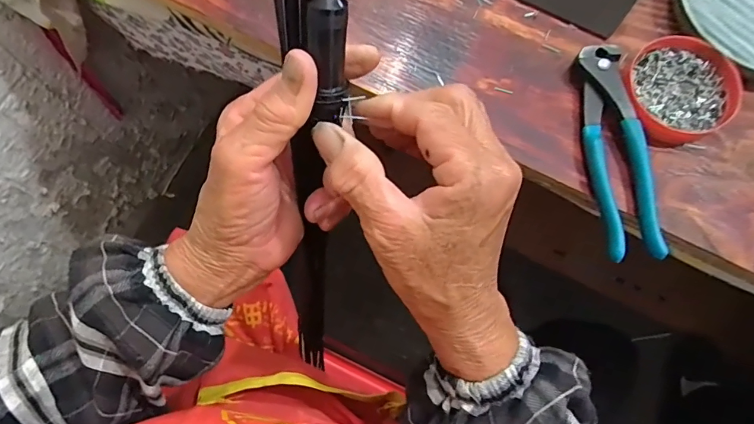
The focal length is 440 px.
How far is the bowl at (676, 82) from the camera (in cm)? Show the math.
Edge pixels: (626, 85), (743, 85)
Real span across the line of sight ≈ 9.0 cm
Span in pixels = 743 - 626 = 117 px
Distance = focal length · real span / span in pixels = 440 · 9.0 / 117 = 33.8 cm
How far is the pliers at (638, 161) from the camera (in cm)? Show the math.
Edge pixels: (584, 47), (624, 257)
Real span across the line of sight ≈ 15.8 cm
Span in pixels = √((624 - 584)² + (257 - 47)²) = 214 px
Distance = focal length · real span / span in pixels = 440 · 15.8 / 214 = 32.5 cm
